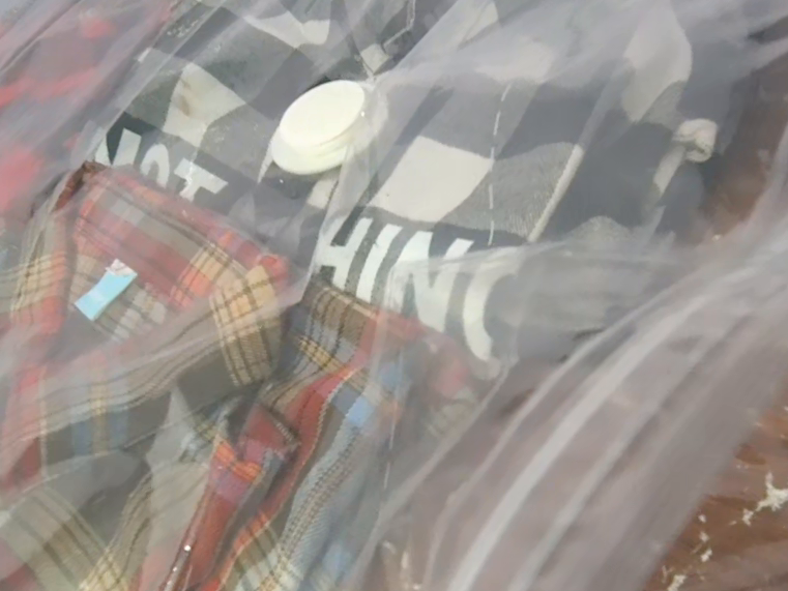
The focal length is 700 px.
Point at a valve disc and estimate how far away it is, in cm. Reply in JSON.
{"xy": [321, 131], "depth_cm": 29.2}
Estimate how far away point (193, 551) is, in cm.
22.1
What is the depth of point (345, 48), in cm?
33.6
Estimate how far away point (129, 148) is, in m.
0.361
